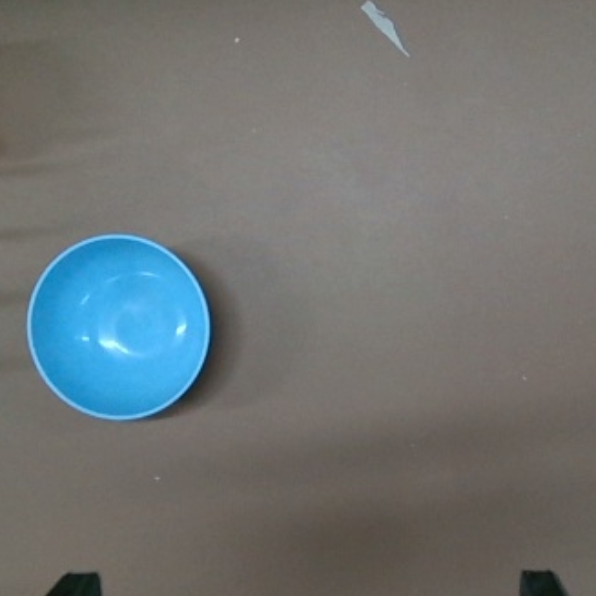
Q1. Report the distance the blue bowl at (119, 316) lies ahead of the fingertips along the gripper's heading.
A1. About 38.9 centimetres, forward only.

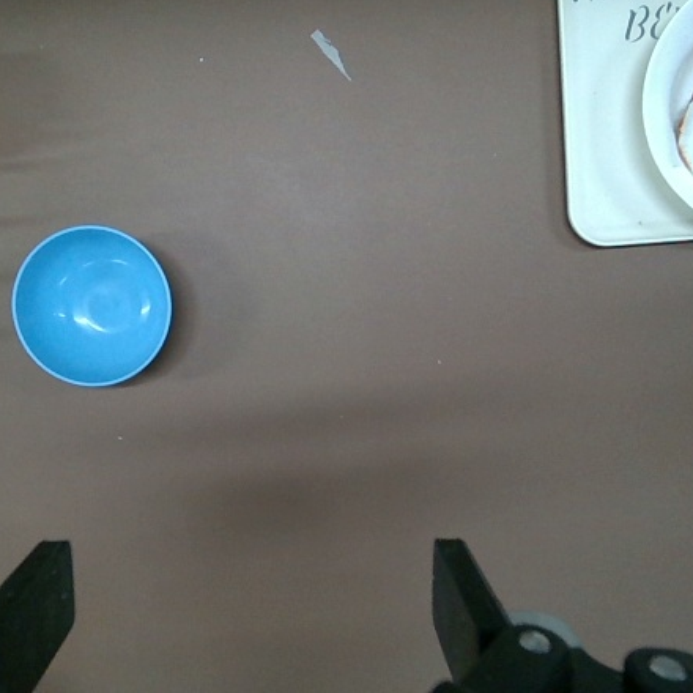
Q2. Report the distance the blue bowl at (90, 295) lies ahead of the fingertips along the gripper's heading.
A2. About 38.8 centimetres, forward only.

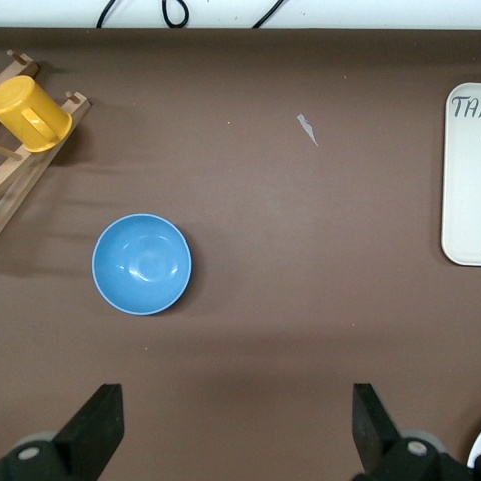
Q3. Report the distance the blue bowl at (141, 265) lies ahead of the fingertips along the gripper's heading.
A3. About 39.5 centimetres, forward only.

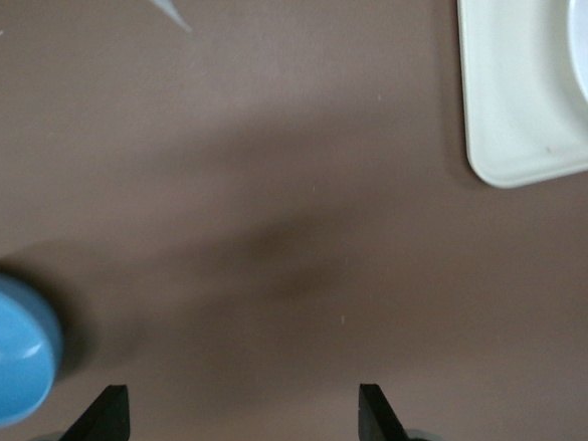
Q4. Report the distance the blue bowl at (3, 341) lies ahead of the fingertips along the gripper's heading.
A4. About 17.8 centimetres, forward only.

